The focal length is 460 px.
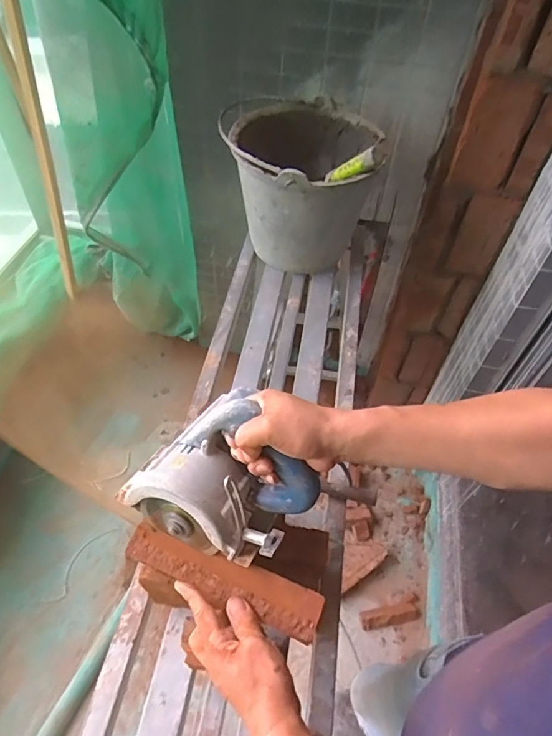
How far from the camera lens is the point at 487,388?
1204 millimetres

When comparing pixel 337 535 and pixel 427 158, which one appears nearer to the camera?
pixel 337 535

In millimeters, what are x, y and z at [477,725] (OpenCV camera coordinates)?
(139, 247, 321)

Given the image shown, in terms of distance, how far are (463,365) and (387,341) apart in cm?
24.1

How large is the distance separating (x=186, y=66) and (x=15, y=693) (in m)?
1.55

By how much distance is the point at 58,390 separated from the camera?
1604 mm

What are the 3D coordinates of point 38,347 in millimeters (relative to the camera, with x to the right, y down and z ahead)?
(-811, -69, 1583)

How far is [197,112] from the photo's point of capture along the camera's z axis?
1123mm

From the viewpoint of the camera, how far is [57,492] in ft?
5.08

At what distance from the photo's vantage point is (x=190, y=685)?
560 millimetres

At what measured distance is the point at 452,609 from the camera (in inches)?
47.38

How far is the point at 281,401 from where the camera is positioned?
0.44 meters

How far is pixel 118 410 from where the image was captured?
1.71m

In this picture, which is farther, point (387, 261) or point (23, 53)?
point (387, 261)

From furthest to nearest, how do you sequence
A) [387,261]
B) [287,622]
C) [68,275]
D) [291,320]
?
[68,275] > [387,261] > [291,320] > [287,622]

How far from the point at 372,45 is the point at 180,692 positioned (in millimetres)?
1210

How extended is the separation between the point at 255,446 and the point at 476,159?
88.9 centimetres

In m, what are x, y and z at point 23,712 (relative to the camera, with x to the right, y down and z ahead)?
(-0.610, 0.831, 1.121)

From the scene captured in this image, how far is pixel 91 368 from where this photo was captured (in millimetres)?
1689

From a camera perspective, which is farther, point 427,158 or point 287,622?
point 427,158

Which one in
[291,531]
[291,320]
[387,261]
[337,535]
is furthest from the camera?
[387,261]

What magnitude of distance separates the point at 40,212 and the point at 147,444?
95.8 cm

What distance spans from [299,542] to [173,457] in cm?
20.1
